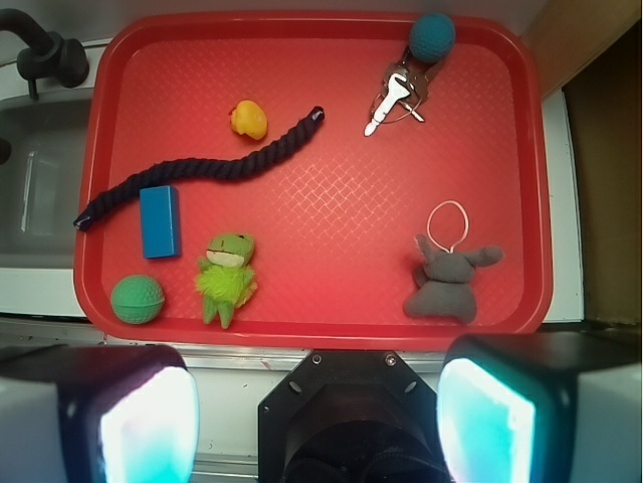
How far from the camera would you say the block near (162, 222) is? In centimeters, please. 28.4 cm.
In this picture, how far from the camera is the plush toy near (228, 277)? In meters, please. 0.266 m.
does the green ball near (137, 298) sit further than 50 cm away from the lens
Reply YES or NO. NO.
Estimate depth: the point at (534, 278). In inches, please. 10.9 in.
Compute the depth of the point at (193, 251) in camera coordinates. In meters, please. 0.295 m.
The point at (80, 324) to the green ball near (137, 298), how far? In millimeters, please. 84 mm.
